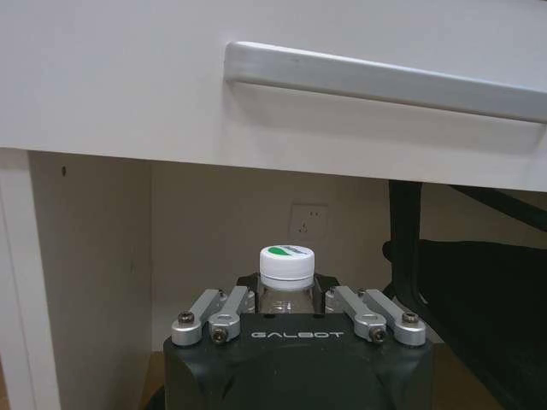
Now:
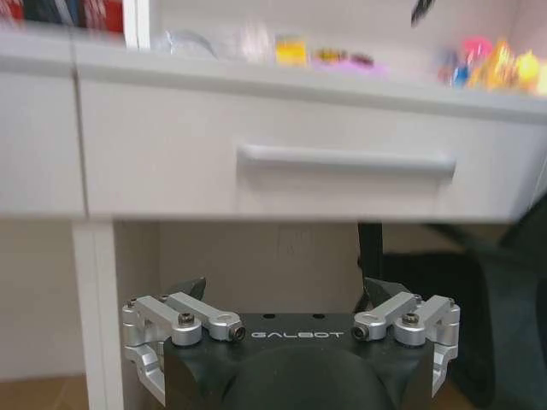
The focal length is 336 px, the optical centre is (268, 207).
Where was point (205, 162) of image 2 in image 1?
[171, 70]
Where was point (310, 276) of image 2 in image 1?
[323, 261]
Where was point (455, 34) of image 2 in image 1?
out of view
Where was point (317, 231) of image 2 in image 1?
[335, 210]
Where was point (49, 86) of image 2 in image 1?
out of view
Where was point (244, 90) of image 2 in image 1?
out of view
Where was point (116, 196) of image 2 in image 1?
[25, 117]
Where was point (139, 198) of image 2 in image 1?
[64, 123]
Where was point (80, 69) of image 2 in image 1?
out of view
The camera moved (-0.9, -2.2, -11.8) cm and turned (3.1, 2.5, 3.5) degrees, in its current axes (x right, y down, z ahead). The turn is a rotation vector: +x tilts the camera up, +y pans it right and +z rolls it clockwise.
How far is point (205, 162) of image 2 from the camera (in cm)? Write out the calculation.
In image 1: (171, 70)
Lens distortion: small
Corrected for the turn = (171, 70) rotated by (-3.1, -2.5, -3.5) degrees = (149, 96)
Disparity in y = 96 − 162 = -66 px
Pixels from centre = 96 − 207 = -111 px
Depth = (focal length × move down − pixels from centre × move ahead) ÷ disparity = (336 × (-2.2) − (-111) × (-11.8)) ÷ (-66) = (-739.2 − 1309.8) ÷ (-66) = -2049 ÷ (-66) = 31.0 cm
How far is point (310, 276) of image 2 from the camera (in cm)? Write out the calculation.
In image 1: (323, 261)
Lens distortion: small
Corrected for the turn = (323, 261) rotated by (-3.1, -2.5, -3.5) degrees = (312, 276)
Disparity in x = 312 − 310 = 2 px, too small to triangulate
Depth ≈ 91.6 cm
